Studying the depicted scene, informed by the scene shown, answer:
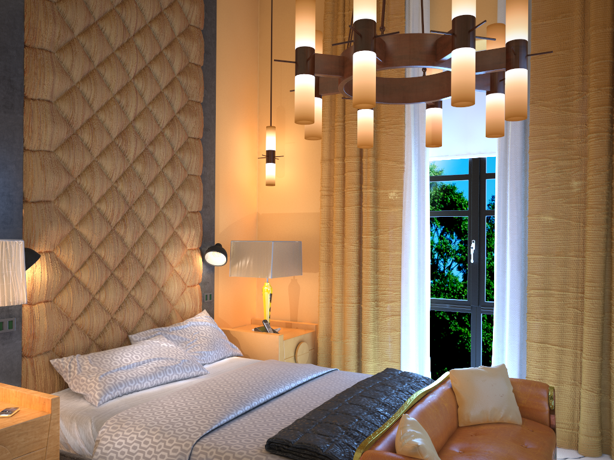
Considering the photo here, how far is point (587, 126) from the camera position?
3.62 meters

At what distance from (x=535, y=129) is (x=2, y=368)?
3.71 m

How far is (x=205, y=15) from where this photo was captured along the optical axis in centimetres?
435

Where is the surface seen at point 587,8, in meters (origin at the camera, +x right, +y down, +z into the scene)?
(1.91, -1.59, 3.63)

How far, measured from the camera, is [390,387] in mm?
3028

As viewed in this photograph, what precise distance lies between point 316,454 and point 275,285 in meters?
2.92

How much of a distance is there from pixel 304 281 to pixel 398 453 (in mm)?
2830

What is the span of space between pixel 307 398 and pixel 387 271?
164 centimetres

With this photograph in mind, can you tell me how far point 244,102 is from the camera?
492 centimetres

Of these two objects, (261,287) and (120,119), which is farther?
(261,287)

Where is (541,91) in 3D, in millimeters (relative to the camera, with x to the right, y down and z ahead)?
(1657, -1061, 3762)

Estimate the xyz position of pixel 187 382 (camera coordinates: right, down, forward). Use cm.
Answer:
(-76, 89, 336)

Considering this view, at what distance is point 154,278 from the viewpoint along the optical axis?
3.85 metres

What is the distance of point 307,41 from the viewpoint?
89.2 inches

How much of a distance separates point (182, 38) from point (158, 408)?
9.10ft

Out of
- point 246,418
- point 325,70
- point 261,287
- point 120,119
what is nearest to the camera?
point 325,70

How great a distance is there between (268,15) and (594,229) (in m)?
3.44

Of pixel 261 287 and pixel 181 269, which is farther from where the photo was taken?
pixel 261 287

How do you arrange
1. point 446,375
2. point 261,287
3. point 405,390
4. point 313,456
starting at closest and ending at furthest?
point 313,456
point 405,390
point 446,375
point 261,287

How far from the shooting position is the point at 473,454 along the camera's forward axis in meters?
2.56

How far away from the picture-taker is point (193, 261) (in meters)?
4.18

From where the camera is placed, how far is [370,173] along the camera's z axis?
433cm

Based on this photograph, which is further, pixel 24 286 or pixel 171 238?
pixel 171 238
